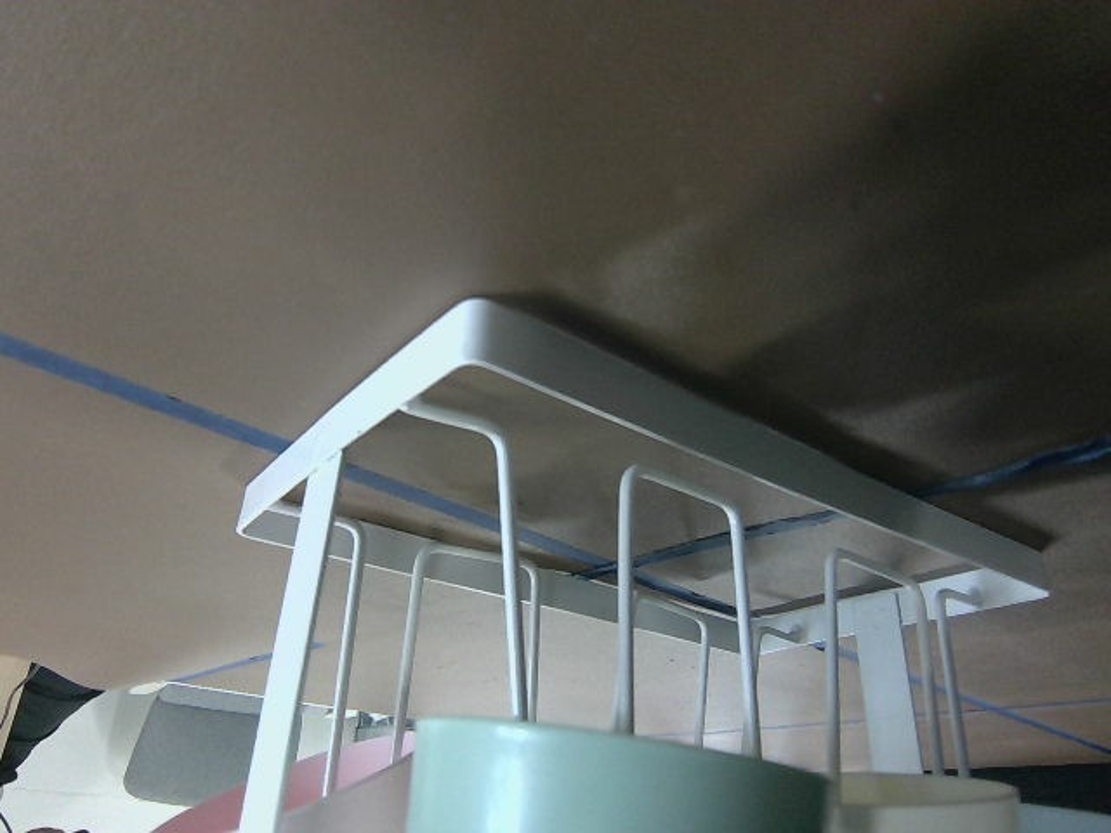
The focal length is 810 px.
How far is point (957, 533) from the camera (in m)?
0.238
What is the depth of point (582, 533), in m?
0.270
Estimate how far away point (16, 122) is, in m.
0.121
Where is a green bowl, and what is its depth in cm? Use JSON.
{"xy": [492, 776], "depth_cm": 12.2}
